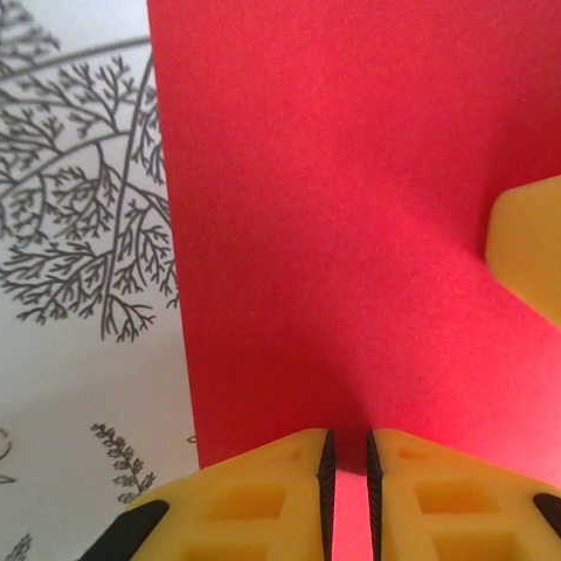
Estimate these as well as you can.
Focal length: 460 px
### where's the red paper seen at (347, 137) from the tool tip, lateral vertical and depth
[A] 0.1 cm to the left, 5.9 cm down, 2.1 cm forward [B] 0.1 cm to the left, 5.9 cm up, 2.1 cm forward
B

